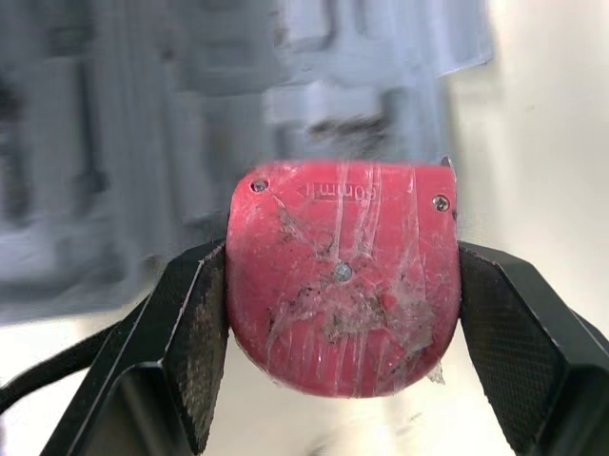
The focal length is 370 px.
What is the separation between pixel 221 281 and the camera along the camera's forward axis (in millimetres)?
90

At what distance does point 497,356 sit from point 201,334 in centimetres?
5.9

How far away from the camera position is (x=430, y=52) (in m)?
0.152

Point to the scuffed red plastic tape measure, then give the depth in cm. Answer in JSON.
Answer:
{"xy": [343, 285], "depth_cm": 8.5}

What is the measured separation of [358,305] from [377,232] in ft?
0.059

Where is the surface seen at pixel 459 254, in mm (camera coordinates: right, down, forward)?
(38, 6, 92)

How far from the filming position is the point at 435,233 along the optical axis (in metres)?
0.091

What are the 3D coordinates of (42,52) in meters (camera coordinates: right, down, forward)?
(-0.107, -0.071, 0.150)

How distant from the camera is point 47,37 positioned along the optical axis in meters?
0.151

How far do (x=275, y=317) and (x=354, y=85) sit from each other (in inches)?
4.42

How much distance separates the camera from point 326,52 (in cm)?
15.8

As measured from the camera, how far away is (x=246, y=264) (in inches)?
3.47

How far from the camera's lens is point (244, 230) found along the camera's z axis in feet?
0.297

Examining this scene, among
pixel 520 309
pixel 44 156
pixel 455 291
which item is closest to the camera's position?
pixel 520 309

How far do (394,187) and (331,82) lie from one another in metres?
0.083

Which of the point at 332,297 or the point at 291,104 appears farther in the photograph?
the point at 291,104

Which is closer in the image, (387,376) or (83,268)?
(387,376)

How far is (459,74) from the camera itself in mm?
167
